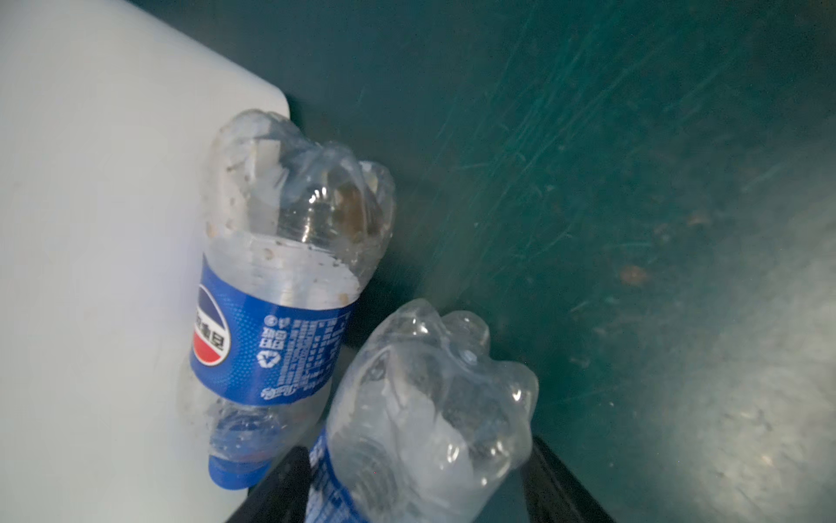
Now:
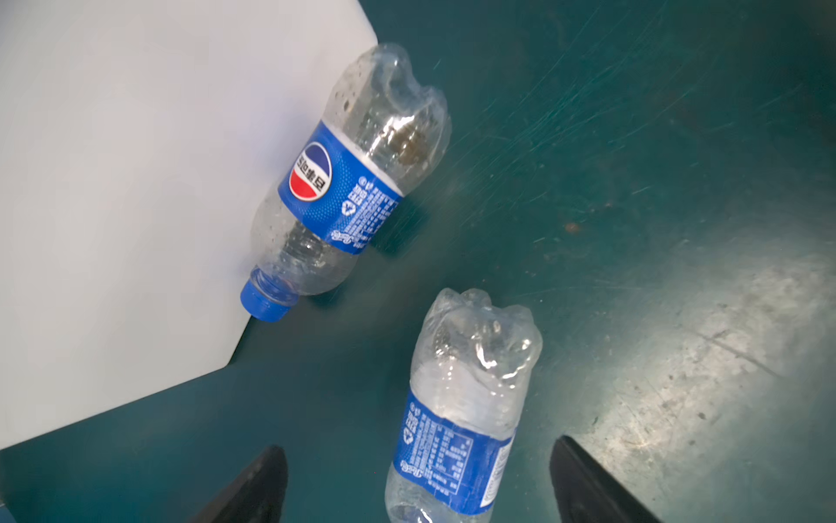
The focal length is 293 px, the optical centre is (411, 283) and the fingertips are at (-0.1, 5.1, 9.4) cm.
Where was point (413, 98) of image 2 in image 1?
[299, 178]
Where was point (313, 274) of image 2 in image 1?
[274, 436]
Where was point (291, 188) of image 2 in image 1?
[197, 355]
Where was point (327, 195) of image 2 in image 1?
[232, 354]
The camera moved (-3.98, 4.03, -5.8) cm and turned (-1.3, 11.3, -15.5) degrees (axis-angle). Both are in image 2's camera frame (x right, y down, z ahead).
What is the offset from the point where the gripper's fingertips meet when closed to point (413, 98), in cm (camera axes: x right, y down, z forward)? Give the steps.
Match in image 1: (299, 178)
Lens distortion: small
Without the rotation = (299, 178) rotated by (1.3, -11.3, 15.5) degrees = (264, 123)
Shift in x = 264 - 413 = -149 px
Pixels from centre = 264 - 411 = -147 px
Depth = (focal length * move right - pixels from centre * move ahead) / shift = (293 * (-3.98) - (-147) * (-5.8)) / (-149) = (-1166.14 - 852.6) / (-149) = -2018.74 / (-149) = 13.5 cm
Right of the camera: about 0.1 cm
Down from the camera: about -7.9 cm
From the fingertips = (right, down, depth) - fingertips = (0.1, -7.9, 13.5) - (-0.1, 5.1, 9.4) = (0.2, -13.0, 4.1) cm
If I closed now, would that point be between the fingertips? no
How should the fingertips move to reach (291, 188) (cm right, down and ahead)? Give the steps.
Match in image 1: (197, 355)
Lens distortion: small
Without the rotation = (197, 355) rotated by (1.3, -11.3, 15.5) degrees = (79, 282)
Shift in x = 79 - 291 = -212 px
Pixels from centre = 79 - 411 = -332 px
Depth = (focal length * move right - pixels from centre * move ahead) / shift = (293 * (-3.98) - (-332) * (-5.8)) / (-212) = (-1166.14 - 1925.6) / (-212) = -3091.74 / (-212) = 14.6 cm
Right of the camera: about -6.0 cm
Down from the camera: about -4.4 cm
From the fingertips = (right, down, depth) - fingertips = (-6.0, -4.4, 14.6) - (-0.1, 5.1, 9.4) = (-5.9, -9.5, 5.2) cm
If I closed now, would that point be between the fingertips? no
